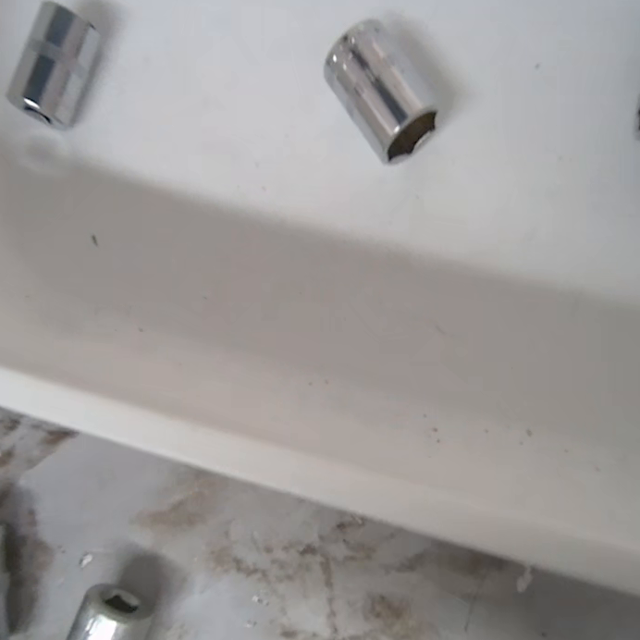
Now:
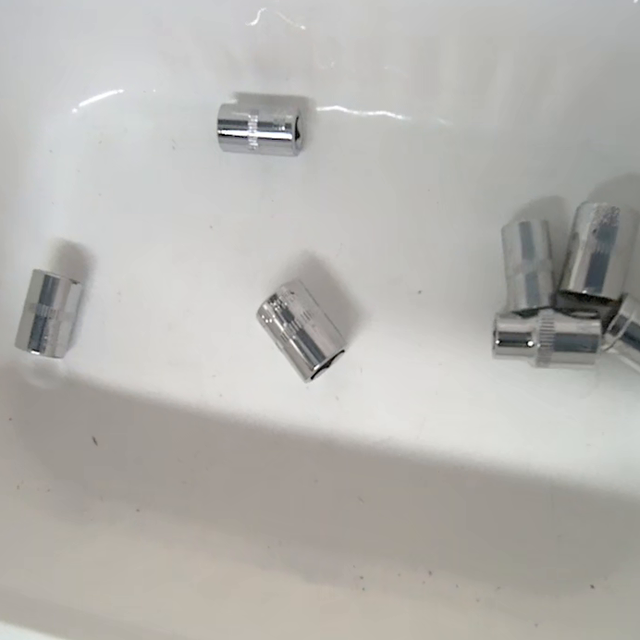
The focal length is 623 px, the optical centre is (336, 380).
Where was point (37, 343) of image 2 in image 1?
[36, 91]
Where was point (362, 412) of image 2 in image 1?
[451, 215]
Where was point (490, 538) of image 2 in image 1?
[617, 388]
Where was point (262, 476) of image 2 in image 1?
[310, 293]
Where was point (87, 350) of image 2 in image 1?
[101, 127]
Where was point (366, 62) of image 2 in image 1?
out of view
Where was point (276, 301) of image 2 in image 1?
[347, 44]
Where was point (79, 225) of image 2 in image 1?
out of view
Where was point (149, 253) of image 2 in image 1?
[190, 9]
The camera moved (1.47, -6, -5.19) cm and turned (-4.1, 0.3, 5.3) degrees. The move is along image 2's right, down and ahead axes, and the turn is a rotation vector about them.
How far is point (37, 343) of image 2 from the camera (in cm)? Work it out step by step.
Same point in image 1: (36, 91)
Lens distortion: small, but non-square pixels can throw off triangulation
Estimated depth ≈ 20.8 cm
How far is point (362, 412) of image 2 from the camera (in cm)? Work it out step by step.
Same point in image 1: (451, 215)
Lens distortion: small, but non-square pixels can throw off triangulation
Estimated depth ≈ 20.0 cm
